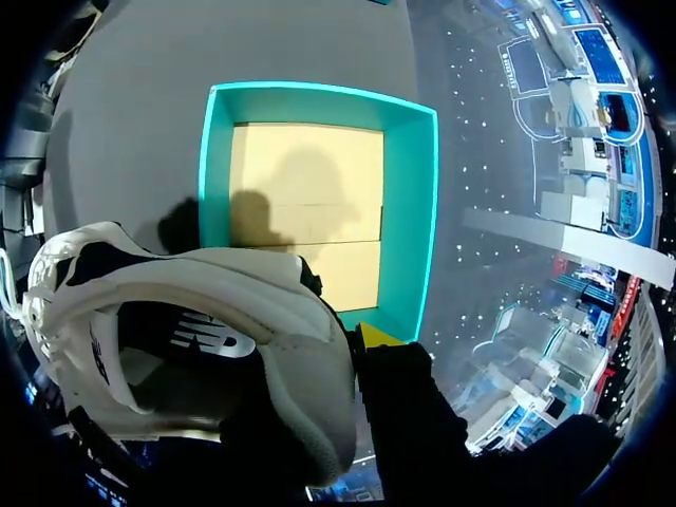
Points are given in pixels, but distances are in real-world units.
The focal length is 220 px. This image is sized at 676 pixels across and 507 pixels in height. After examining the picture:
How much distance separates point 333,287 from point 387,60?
493 millimetres

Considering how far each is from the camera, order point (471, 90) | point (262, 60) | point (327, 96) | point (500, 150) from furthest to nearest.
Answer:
point (500, 150) → point (471, 90) → point (262, 60) → point (327, 96)

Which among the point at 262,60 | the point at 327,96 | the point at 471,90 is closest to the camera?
the point at 327,96

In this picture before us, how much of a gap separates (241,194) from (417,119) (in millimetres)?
305

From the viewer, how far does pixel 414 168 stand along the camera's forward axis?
1.046 feet

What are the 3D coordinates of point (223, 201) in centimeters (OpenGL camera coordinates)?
(-17.4, 6.2, -29.0)

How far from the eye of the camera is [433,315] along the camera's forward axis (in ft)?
1.758

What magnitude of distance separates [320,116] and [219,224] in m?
0.220

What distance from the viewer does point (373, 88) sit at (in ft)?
1.196

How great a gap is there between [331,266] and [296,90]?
29.6 cm

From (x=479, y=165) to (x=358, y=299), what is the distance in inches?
18.03

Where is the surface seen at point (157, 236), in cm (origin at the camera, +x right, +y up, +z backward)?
(-32.9, 1.3, -29.9)

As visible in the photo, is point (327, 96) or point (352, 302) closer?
point (327, 96)

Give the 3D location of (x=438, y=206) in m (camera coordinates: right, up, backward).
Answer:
(0.215, 0.083, -0.466)

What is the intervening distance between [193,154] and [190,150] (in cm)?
1.1

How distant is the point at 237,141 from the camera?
31.2 cm

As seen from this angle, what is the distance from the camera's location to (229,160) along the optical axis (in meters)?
0.307

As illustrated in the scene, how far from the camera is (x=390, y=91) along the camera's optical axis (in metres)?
0.376

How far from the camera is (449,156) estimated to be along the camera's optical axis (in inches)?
17.73

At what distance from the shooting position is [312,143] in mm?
351

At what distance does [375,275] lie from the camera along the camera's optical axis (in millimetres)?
440

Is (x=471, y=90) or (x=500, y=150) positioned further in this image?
(x=500, y=150)

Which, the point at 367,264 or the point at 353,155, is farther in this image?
the point at 367,264
